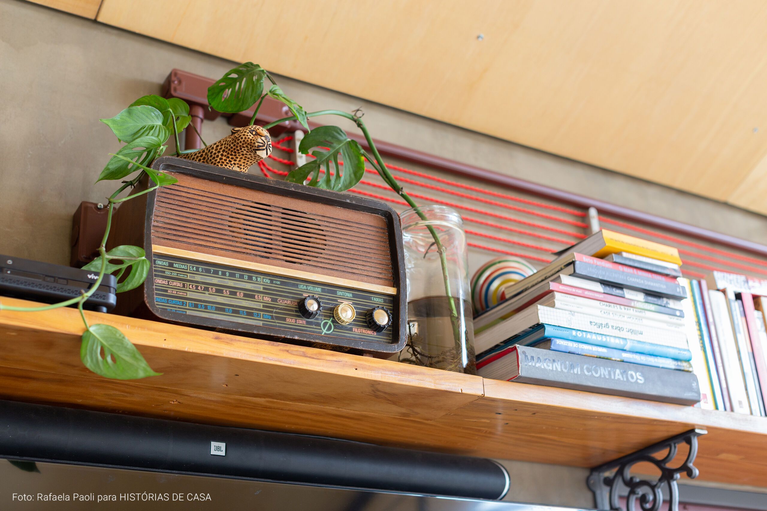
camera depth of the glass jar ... 1.9 metres
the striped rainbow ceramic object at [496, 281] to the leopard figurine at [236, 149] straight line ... 0.6 metres
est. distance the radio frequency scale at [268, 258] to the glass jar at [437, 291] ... 0.4 metres
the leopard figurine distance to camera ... 1.7 metres
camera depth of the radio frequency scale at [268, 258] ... 1.6 metres
